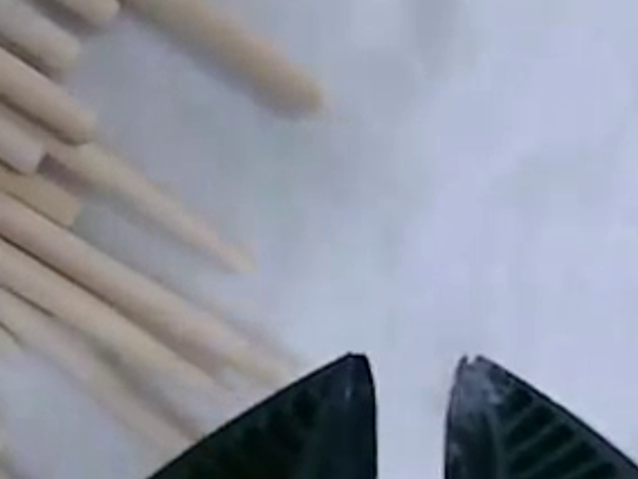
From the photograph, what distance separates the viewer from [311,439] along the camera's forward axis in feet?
0.37

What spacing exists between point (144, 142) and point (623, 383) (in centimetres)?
8.0

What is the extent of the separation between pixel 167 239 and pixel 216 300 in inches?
0.45

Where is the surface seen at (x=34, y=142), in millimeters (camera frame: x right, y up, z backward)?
(-38, 13, -139)

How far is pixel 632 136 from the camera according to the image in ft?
0.49

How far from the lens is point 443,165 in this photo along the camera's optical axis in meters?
0.15

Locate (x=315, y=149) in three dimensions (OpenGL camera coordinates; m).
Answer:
(0.000, 0.013, -0.147)

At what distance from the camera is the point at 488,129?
14.7 cm

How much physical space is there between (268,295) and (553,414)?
0.165 ft

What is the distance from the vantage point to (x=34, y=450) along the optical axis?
0.15 metres

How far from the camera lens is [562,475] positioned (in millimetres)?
104

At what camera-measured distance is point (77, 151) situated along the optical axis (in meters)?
0.14

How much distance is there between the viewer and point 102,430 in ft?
0.50

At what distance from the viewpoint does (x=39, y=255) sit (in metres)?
0.14

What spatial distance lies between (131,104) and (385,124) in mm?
36

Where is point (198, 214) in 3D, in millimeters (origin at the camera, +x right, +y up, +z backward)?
(-17, 4, -147)

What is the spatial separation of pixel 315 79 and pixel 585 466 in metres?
0.07

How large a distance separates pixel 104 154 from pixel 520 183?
0.196 ft
